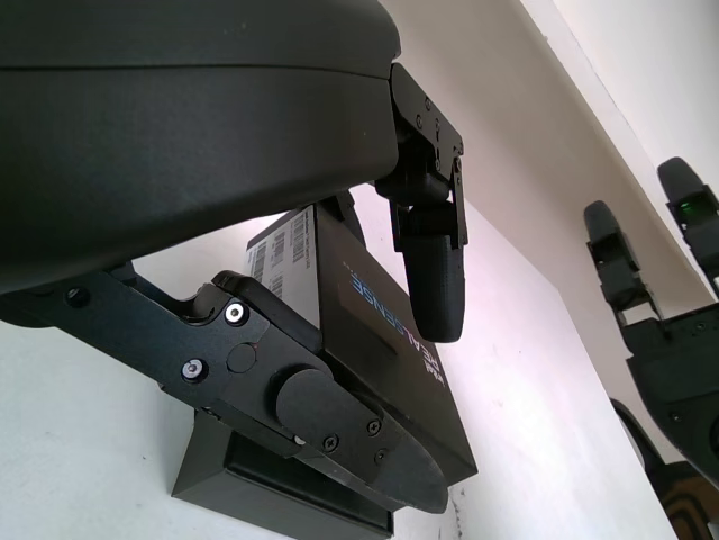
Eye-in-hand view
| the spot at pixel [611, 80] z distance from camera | 612 millimeters. |
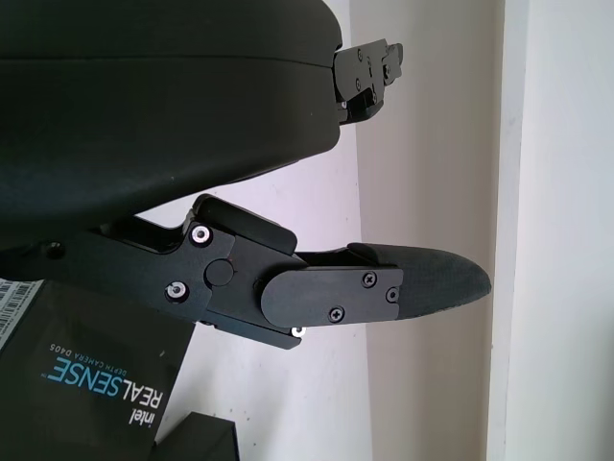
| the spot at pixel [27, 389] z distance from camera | 115 millimeters. |
